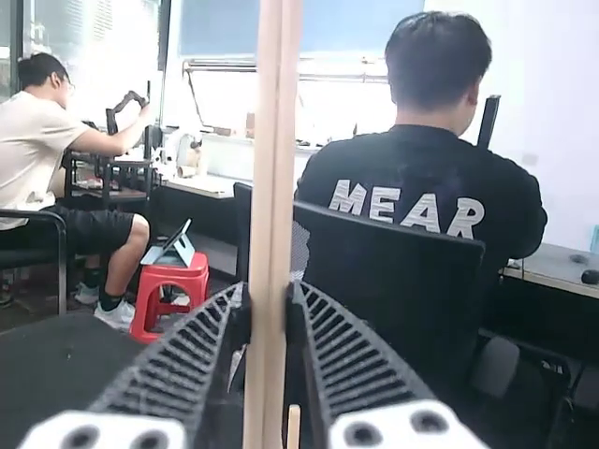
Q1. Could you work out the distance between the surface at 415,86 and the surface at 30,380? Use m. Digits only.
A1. 0.72

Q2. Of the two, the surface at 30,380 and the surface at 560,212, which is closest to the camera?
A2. surface at 30,380

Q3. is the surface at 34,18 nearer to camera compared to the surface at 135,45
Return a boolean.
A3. true

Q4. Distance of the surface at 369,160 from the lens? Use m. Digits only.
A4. 0.79

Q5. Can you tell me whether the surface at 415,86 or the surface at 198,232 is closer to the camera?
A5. surface at 415,86

